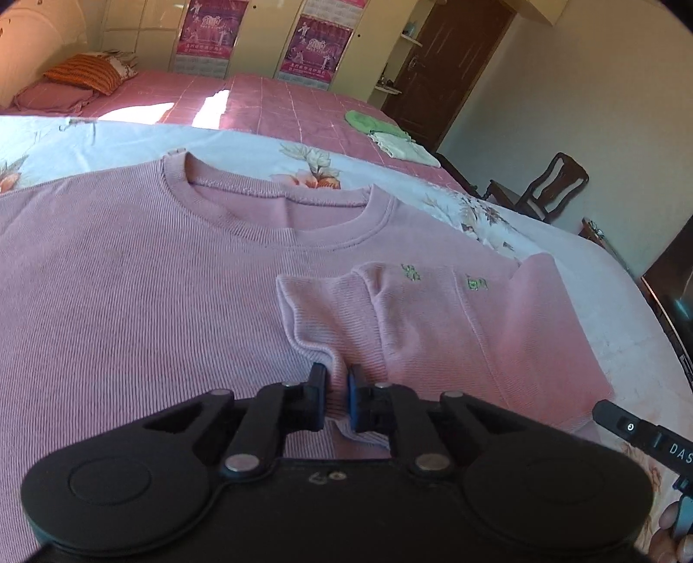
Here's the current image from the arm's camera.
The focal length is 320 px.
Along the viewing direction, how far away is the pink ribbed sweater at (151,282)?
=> 0.15 m
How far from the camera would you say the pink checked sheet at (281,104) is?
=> 1.16 m
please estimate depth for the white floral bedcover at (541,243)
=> 0.42 m
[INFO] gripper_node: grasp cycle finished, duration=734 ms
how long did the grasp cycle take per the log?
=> The grasp cycle took 734 ms.
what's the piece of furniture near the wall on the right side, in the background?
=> It's a wooden chair.
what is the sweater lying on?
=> The sweater is lying on a white sheet with a floral print.
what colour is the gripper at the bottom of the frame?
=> black
